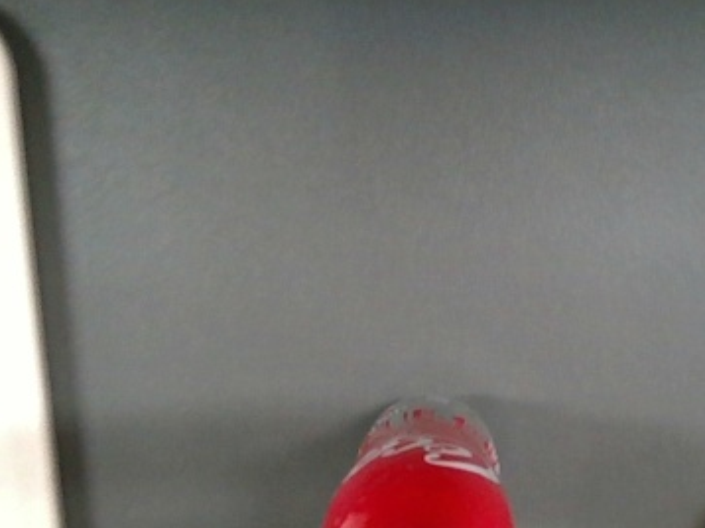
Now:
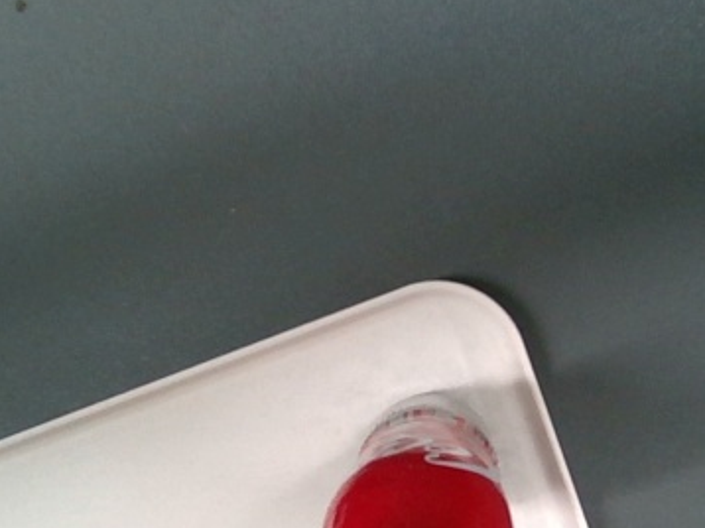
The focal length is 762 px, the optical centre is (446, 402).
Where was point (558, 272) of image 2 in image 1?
[73, 32]
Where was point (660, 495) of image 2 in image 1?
[118, 280]
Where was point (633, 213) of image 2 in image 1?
[155, 0]
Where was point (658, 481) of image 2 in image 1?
[119, 266]
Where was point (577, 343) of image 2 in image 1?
[76, 107]
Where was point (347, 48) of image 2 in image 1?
out of view
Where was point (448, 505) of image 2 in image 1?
moved
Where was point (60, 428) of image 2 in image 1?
out of view
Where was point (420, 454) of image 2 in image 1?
moved
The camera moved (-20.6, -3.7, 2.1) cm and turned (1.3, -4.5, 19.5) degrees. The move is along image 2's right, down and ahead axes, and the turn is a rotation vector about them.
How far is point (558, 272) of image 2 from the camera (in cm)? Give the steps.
Match in image 1: (73, 32)
Lens distortion: small
Corrected for the turn = (73, 32) rotated by (-1.3, 4.5, -19.5) degrees = (54, 195)
Parallax in x = 54 - 558 = -504 px
Pixels from centre = 54 - 446 = -392 px
Depth = (focal length * move right - pixels from centre * move ahead) / parallax = (762 * (-20.6) - (-392) * 2.1) / (-504) = (-15697.2 - (-823.2)) / (-504) = -14874 / (-504) = 29.5 cm
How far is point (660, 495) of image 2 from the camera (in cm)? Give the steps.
Match in image 1: (118, 280)
Lens distortion: small
Corrected for the turn = (118, 280) rotated by (-1.3, 4.5, -19.5) degrees = (168, 403)
Parallax in x = 168 - 660 = -492 px
Pixels from centre = 168 - 446 = -278 px
Depth = (focal length * move right - pixels from centre * move ahead) / parallax = (762 * (-20.6) - (-278) * 2.1) / (-492) = (-15697.2 - (-583.8)) / (-492) = -15113.4 / (-492) = 30.7 cm
